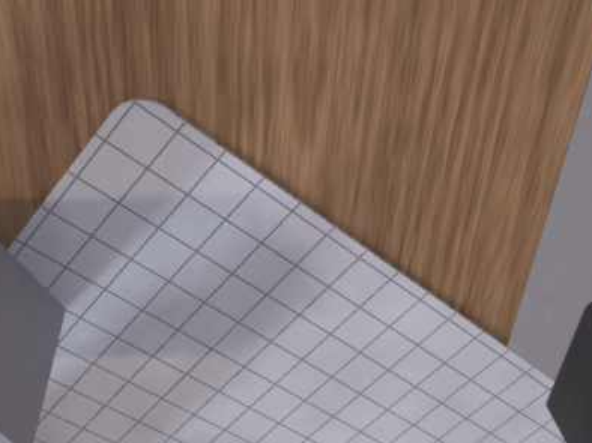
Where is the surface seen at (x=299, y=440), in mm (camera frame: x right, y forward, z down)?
(1, 303, 101)

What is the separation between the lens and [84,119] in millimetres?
207

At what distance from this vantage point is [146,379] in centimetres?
27.0

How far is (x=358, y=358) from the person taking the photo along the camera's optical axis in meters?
0.281

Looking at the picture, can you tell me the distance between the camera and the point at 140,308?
25.0 centimetres

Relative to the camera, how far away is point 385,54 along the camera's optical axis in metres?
0.212

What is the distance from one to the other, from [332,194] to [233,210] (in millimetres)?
37

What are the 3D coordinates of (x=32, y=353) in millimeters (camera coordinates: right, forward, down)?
(-89, 212, 45)

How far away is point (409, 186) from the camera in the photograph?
24.1 cm

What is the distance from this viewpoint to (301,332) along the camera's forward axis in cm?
26.8

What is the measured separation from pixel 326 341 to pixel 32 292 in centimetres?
12.0

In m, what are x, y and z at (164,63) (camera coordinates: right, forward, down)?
(-0.042, 0.202, -0.051)

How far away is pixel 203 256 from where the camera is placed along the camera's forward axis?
0.791 ft

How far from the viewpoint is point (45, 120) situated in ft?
0.674
